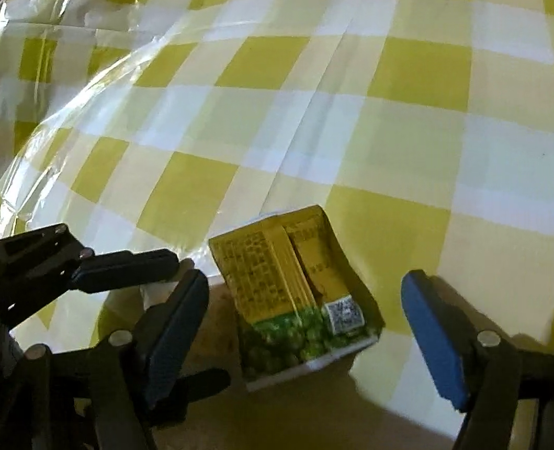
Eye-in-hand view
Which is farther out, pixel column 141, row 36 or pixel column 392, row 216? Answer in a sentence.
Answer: I think pixel column 141, row 36.
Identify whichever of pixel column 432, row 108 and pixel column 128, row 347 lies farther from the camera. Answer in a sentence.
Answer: That would be pixel column 432, row 108.
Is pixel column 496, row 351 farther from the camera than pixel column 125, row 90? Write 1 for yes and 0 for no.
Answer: 0
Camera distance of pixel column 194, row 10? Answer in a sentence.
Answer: It's roughly 10.9 in from the lens.
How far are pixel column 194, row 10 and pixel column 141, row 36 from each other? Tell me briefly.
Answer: Best guess: 2.7 in.
